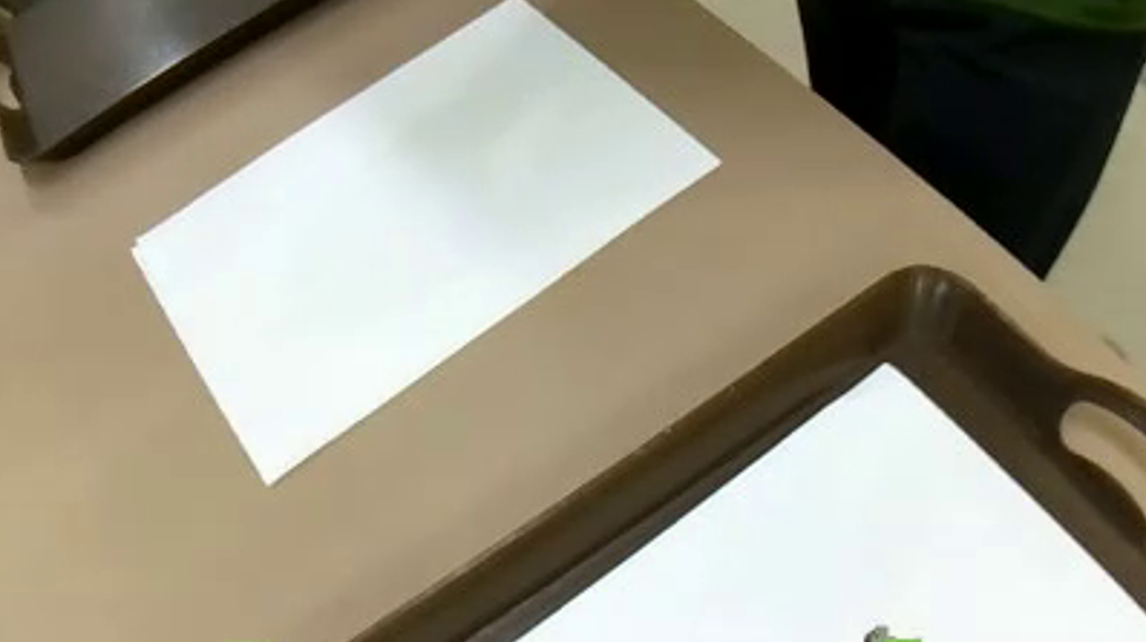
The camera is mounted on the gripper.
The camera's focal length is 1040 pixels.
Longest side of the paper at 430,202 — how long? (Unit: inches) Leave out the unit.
12
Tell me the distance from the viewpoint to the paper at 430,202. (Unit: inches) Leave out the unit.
23
